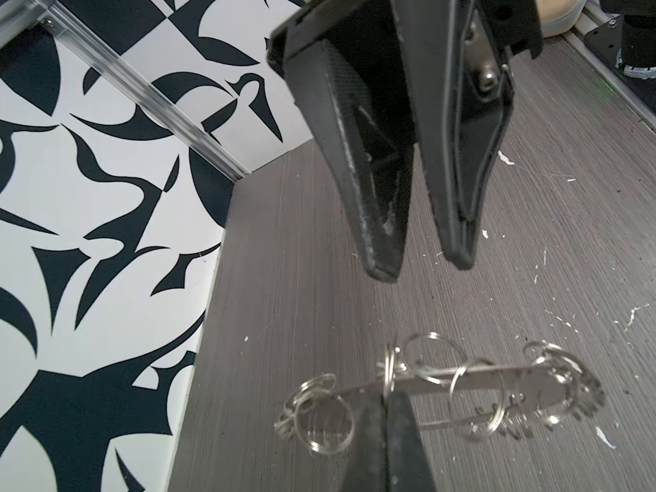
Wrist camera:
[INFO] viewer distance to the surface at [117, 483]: 49.6cm
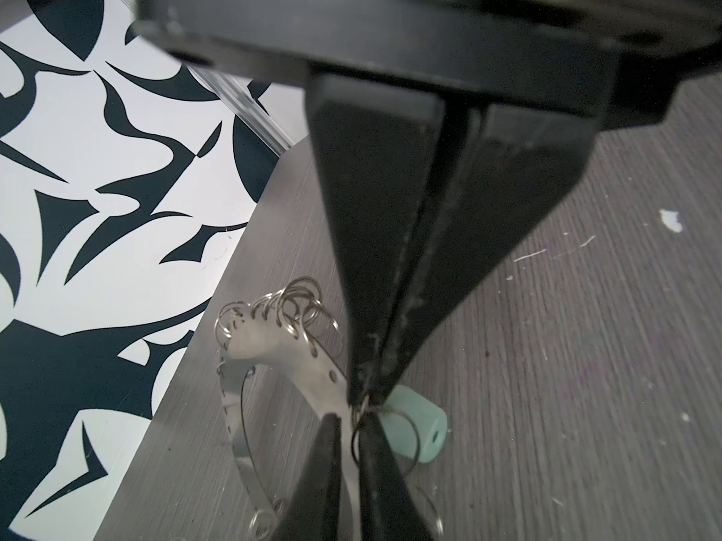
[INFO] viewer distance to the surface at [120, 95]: 45.3cm
